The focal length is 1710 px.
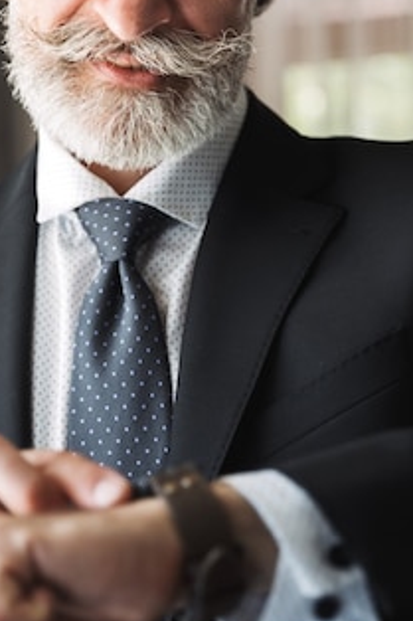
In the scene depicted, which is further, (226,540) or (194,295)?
(194,295)

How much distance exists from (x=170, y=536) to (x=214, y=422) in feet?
1.50

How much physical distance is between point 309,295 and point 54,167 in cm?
26

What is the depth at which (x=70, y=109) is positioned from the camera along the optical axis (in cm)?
145

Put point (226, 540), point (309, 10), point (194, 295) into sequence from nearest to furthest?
point (226, 540)
point (194, 295)
point (309, 10)

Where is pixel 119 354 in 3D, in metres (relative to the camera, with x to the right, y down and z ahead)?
(-0.07, 0.04, 1.38)

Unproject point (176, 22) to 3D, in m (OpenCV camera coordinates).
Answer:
(-0.02, -0.24, 1.41)

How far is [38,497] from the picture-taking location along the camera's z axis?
910 mm

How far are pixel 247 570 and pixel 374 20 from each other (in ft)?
15.5

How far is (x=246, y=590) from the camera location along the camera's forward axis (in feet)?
2.96

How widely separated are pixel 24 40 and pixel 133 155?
0.48 ft

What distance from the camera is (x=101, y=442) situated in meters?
1.36

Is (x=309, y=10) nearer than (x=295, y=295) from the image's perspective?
No

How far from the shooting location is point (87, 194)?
1465 mm

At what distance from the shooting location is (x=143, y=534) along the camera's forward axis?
852mm

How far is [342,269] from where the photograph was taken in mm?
1408

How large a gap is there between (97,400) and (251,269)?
0.17 m

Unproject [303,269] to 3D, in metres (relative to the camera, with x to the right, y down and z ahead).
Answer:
(0.08, -0.03, 1.41)

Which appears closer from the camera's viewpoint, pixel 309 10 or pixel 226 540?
pixel 226 540

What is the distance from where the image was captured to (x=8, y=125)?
5.11 metres

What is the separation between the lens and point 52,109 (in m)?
1.46

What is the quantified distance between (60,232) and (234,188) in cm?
16

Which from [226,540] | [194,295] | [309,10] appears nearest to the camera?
[226,540]
